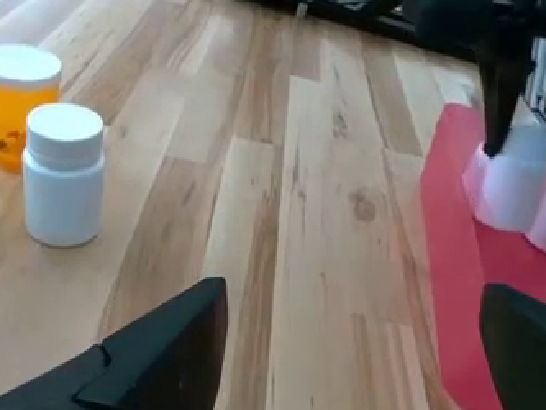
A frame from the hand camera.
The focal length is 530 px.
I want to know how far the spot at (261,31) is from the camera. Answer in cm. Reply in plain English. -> The estimated depth of the spot at (261,31) from the camera is 62.9 cm.
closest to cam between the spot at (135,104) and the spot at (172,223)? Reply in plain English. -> Out of the spot at (135,104) and the spot at (172,223), closest to the camera is the spot at (172,223).
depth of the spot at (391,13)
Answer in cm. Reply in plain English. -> Relative to the camera, the spot at (391,13) sits at a depth of 73.6 cm.
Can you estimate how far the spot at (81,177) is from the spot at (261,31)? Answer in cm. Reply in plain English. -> Going straight from the spot at (261,31) to the spot at (81,177) covers 40.4 cm.
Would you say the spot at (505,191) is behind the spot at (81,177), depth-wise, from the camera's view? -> yep
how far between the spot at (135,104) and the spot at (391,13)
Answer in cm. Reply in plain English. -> Measured point to point, the spot at (135,104) and the spot at (391,13) are 44.4 cm apart.
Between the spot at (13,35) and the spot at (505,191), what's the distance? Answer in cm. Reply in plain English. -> From the spot at (13,35) to the spot at (505,191) it is 42.6 cm.
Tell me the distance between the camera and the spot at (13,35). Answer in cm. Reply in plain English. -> Relative to the camera, the spot at (13,35) sits at a depth of 48.0 cm.
